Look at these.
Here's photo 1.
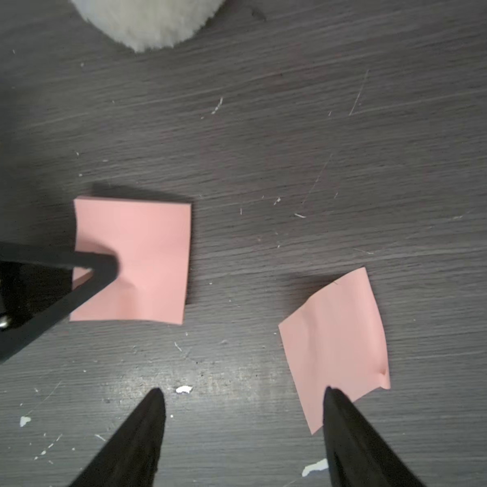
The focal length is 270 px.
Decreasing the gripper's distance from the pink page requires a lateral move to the right.
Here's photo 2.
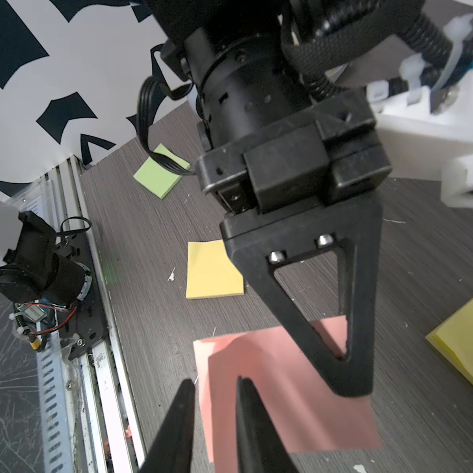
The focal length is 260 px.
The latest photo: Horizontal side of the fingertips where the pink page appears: right
